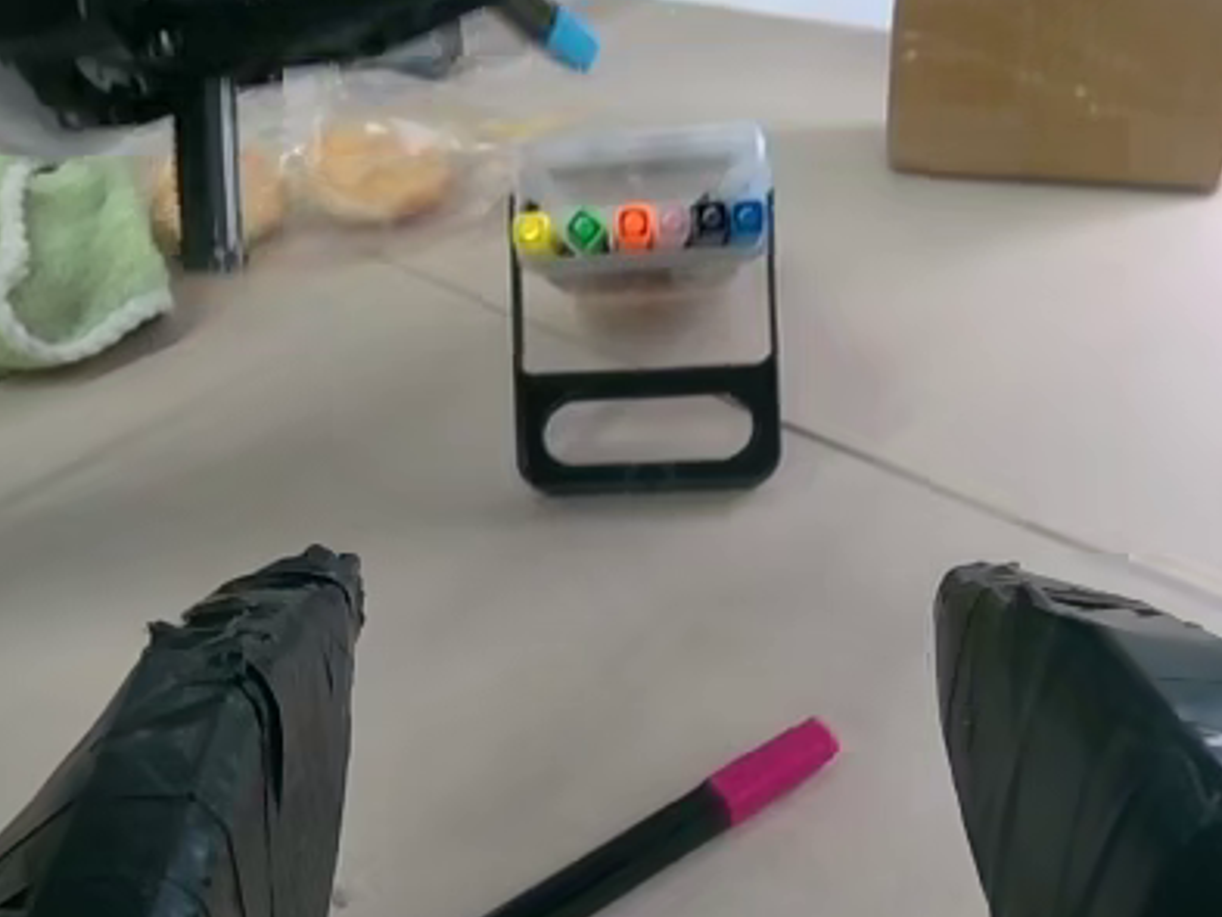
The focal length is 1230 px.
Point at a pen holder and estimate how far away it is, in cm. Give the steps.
Location: (645, 287)
Edge pixels: (638, 131), (651, 489)
Size in the image = √((651 − 638)² + (489 − 131)²) = 358 px
Actual size ≈ 10.8 cm
Depth = focal length × actual size ÷ size in the image = 1230 × 10.8 ÷ 358 = 37.1 cm
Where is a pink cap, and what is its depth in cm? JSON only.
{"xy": [803, 750], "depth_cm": 25.4}
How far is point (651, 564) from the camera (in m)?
0.321
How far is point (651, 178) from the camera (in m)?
0.361
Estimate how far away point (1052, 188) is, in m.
0.494
